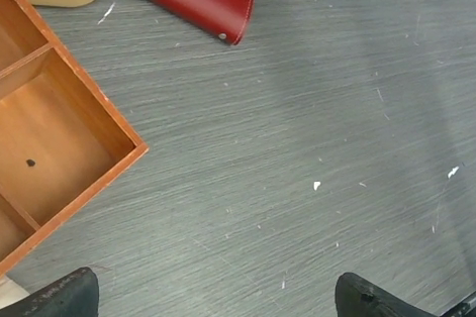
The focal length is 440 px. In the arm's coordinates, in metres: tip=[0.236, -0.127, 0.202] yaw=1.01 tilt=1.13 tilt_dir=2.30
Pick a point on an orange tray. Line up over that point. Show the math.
Orange tray: pixel (36, 136)
Going straight down, the gripper lands at: (88, 291)
Offset right in the image ~ -0.043 m
Offset up in the image ~ 0.105 m
Image right, in the arm's axes = (cos(yaw), sin(yaw)) = (cos(1.01), sin(1.01)) = (0.532, 0.847)
Image up, in the arm's axes = (-sin(yaw), cos(yaw)) = (-0.847, 0.532)
Move = offset right * image right + offset up * image up = -0.043 * (0.532, 0.847) + 0.105 * (-0.847, 0.532) = (-0.112, 0.019) m
Target = tip + move = (0.236, -0.127) + (-0.112, 0.019) = (0.124, -0.108) m
Distance to move = sqrt((-0.112)**2 + 0.019**2) = 0.114 m
Lined up before moving (within 0.02 m)? 0.114 >= 0.02, so no
